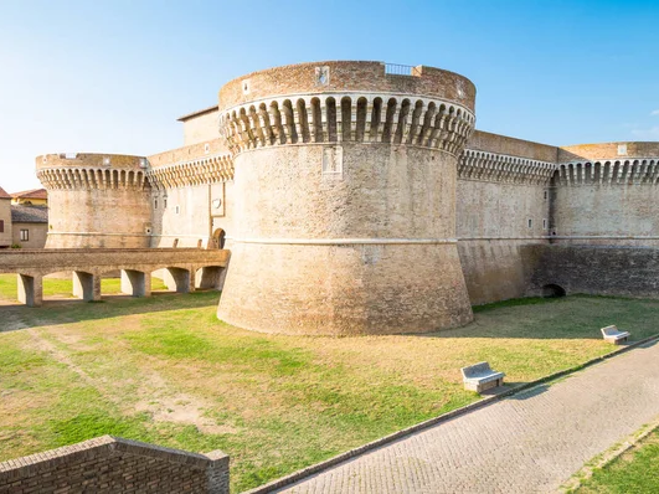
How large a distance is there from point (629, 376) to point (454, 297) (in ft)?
23.9

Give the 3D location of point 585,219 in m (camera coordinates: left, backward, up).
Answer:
(-17.04, -33.34, 1.86)

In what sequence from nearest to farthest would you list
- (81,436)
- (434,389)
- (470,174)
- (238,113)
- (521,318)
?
(81,436) < (434,389) < (238,113) < (521,318) < (470,174)

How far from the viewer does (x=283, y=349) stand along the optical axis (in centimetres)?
1650

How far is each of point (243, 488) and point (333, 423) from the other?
300 centimetres

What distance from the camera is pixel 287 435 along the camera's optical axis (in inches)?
393

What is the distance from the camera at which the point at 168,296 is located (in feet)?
93.4

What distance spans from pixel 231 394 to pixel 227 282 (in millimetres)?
9843

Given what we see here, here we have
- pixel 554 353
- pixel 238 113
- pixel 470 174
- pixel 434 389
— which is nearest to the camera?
pixel 434 389

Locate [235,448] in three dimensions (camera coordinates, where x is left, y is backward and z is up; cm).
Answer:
(180, -936, -385)

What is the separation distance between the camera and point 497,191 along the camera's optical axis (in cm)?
3071

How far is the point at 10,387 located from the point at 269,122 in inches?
479

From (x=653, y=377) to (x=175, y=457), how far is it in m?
13.3

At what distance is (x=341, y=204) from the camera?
18.8m

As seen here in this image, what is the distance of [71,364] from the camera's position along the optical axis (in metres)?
14.5

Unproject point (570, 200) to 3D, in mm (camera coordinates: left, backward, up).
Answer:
(-16226, -33695, 3141)

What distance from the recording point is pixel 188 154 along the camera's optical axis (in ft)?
111

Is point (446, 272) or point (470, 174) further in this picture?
point (470, 174)

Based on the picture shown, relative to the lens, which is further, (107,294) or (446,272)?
(107,294)

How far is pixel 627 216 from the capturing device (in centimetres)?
3242

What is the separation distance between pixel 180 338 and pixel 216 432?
27.7 feet

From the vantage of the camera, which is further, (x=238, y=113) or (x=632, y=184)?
(x=632, y=184)

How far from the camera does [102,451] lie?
653 cm
